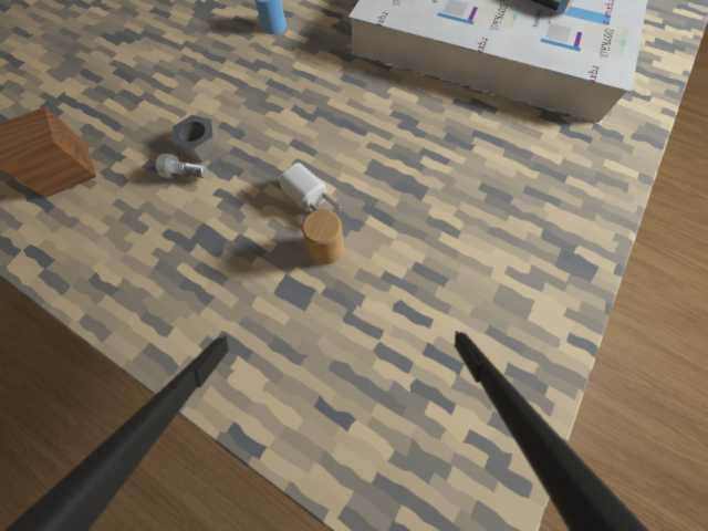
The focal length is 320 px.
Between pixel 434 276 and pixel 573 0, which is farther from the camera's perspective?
pixel 573 0

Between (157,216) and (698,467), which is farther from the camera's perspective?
(698,467)

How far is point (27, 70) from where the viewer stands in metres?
0.318

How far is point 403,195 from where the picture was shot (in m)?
0.257

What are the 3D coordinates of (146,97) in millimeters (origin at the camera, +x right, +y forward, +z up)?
(-194, 301, 157)

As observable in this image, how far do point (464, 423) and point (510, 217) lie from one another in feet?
0.501

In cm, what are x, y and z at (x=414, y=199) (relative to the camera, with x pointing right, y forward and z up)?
(4.8, 25.6, 5.2)

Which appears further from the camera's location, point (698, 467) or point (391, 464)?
point (698, 467)

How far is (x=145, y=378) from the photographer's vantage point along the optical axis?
0.691 feet

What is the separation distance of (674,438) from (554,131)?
1.136 m

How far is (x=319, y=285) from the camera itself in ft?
0.759

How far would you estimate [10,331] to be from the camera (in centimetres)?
105.6

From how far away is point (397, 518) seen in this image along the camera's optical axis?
0.181m

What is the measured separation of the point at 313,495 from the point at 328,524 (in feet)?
0.054

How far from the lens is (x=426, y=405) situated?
20.2cm

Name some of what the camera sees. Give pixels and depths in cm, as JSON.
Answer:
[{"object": "book", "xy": [510, 48], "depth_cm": 26.6}, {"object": "bolt", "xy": [176, 168], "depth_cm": 25.5}, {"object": "plug", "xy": [304, 188], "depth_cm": 23.4}, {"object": "nut", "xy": [195, 132], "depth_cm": 27.6}, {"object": "cylinder", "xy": [323, 236], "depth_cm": 20.3}, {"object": "cube", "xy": [44, 153], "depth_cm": 23.4}]

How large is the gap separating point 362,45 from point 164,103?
0.193 m

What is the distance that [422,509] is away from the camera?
0.182 metres
